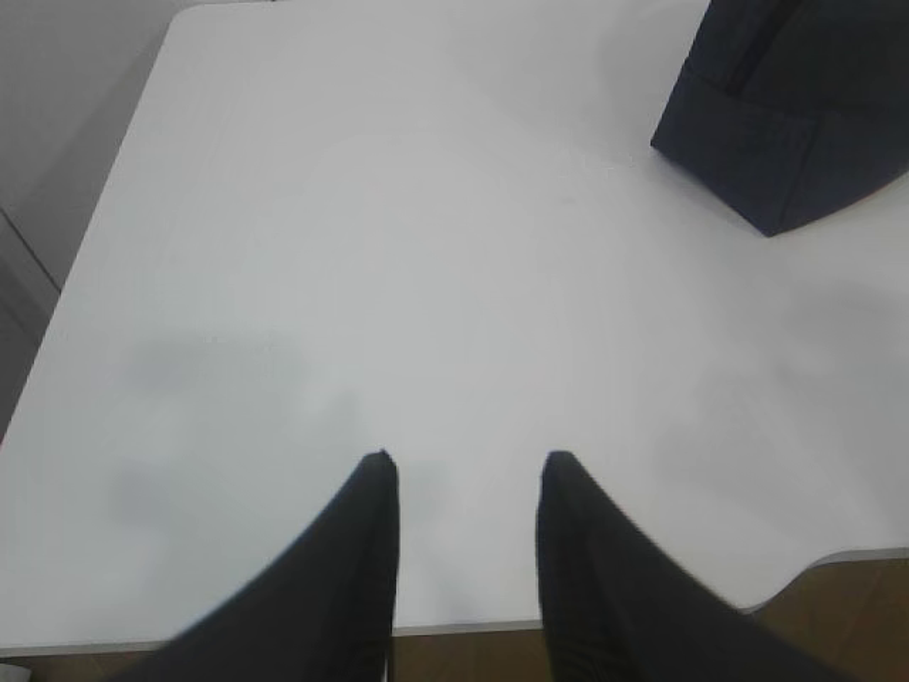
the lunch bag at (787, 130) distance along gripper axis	35cm.
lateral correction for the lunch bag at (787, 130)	Right: 20cm.
